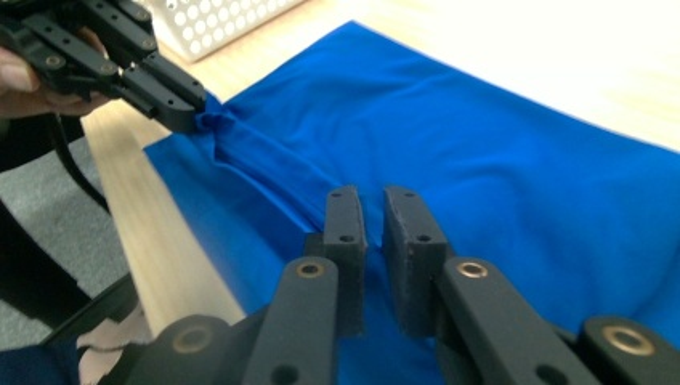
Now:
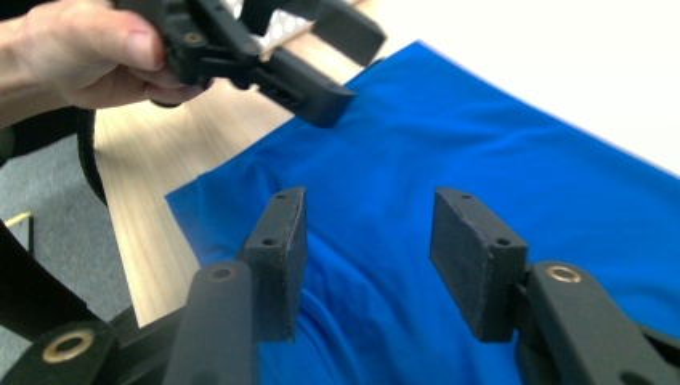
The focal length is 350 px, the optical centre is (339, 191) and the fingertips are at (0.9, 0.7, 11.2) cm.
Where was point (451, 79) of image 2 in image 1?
[374, 45]
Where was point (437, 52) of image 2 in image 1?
[366, 26]
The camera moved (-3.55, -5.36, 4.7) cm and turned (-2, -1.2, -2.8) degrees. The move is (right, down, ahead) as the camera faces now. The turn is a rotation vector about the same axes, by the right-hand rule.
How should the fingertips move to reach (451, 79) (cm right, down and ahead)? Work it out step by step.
Match in image 1: (374, 45)
Lens distortion: small
Corrected for the turn = (374, 45) rotated by (2, 1.2, 2.8) degrees = (390, 32)
Parallax in x = 390 - 451 = -61 px
Pixels from centre = 390 - 339 = 51 px
Depth = (focal length * move right - pixels from centre * move ahead) / parallax = (350 * (-3.55) - 51 * 4.7) / (-61) = (-1242.5 - 239.7) / (-61) = -1482.2 / (-61) = 24.3 cm
Right of the camera = (x - centre x) * depth / focal length = (451 - 339) * 24.3 / 350 = 7.8 cm
Down from the camera = (y - centre y) * depth / focal length = (79 - 191) * 24.3 / 350 = -7.8 cm
From the fingertips = (right, down, depth) - fingertips = (7.8, -7.8, 24.3) - (0.9, 0.7, 11.2) = (6.9, -8.5, 13.1) cm
Would the fingertips close on that exact spot? no
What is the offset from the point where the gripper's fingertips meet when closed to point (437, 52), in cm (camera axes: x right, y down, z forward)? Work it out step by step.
Match in image 1: (366, 26)
Lens distortion: small
Corrected for the turn = (366, 26) rotated by (2, 1.2, 2.8) degrees = (382, 12)
Parallax in x = 382 - 437 = -55 px
Pixels from centre = 382 - 339 = 43 px
Depth = (focal length * move right - pixels from centre * move ahead) / parallax = (350 * (-3.55) - 43 * 4.7) / (-55) = (-1242.5 - 202.1) / (-55) = -1444.6 / (-55) = 26.3 cm
Right of the camera = (x - centre x) * depth / focal length = (437 - 339) * 26.3 / 350 = 7.4 cm
Down from the camera = (y - centre y) * depth / focal length = (52 - 191) * 26.3 / 350 = -10.4 cm
From the fingertips = (right, down, depth) - fingertips = (7.4, -10.4, 26.3) - (0.9, 0.7, 11.2) = (6.5, -11.1, 15.1) cm
Would the fingertips close on that exact spot? no
